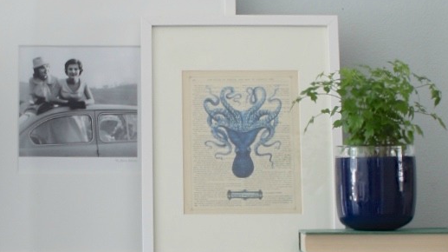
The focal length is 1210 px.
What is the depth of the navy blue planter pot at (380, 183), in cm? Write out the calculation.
Edges: (375, 146), (375, 231)
Real size: about 13.3 cm
Apparent size = 231 - 146 = 85 px
Depth = focal length * real size / apparent size = 1210 * 13.3 / 85 = 189.3 cm
